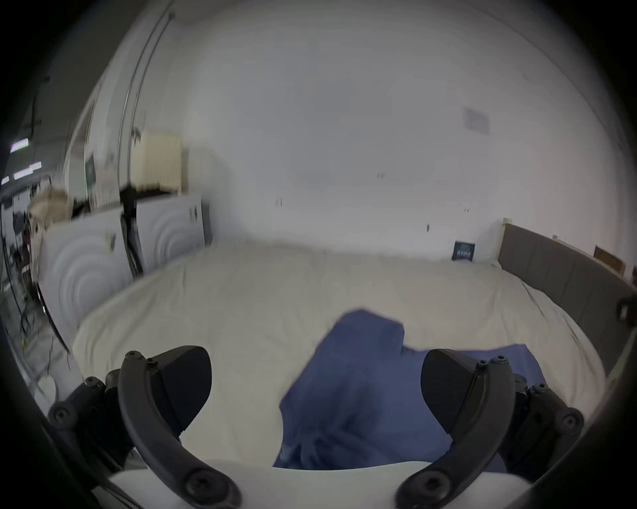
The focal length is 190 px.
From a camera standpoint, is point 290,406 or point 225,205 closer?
point 290,406

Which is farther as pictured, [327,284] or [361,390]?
[327,284]

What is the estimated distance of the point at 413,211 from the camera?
3.472ft

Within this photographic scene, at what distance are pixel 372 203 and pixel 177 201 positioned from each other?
1.237 meters

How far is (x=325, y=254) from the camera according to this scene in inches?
40.41

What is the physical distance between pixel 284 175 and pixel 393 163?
2.267ft

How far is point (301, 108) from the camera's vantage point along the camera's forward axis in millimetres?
970

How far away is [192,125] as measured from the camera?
1122 millimetres

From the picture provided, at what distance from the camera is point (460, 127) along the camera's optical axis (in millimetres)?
798

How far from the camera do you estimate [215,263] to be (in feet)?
2.696

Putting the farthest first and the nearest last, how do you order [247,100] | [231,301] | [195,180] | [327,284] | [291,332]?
[195,180] → [247,100] → [327,284] → [231,301] → [291,332]

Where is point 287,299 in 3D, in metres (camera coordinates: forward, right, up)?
(0.596, -0.101, -0.141)

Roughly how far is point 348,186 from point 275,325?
918mm

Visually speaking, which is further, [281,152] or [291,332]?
[281,152]

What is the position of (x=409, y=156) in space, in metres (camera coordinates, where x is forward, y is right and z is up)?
(0.955, 0.547, 0.599)

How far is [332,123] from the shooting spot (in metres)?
0.977

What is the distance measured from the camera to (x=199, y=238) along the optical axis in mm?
1220

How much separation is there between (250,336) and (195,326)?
0.559ft

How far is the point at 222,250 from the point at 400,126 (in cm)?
130.0

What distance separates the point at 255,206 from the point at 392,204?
0.910 m

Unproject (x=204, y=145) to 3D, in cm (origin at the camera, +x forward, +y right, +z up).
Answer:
(117.2, -91.3, 88.0)

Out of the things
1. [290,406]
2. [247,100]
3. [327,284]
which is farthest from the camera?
[247,100]

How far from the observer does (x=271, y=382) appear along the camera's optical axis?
312 mm
